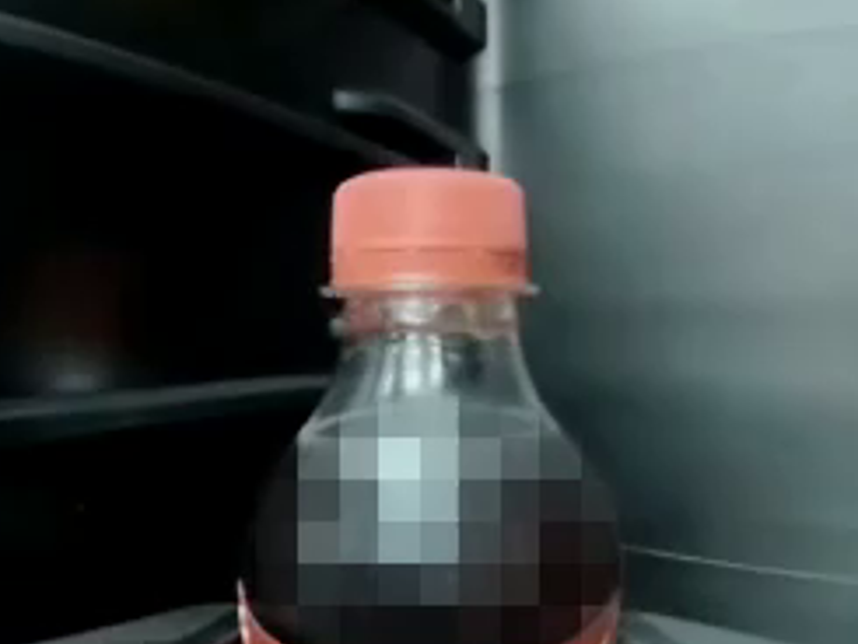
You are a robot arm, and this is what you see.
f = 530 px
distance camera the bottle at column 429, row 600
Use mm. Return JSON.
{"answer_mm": 62}
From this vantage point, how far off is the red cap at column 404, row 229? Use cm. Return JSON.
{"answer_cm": 7}
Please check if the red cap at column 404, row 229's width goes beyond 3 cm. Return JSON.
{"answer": false}
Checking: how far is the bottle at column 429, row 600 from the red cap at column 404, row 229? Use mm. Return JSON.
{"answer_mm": 50}
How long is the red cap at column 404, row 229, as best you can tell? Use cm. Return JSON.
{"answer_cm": 3}
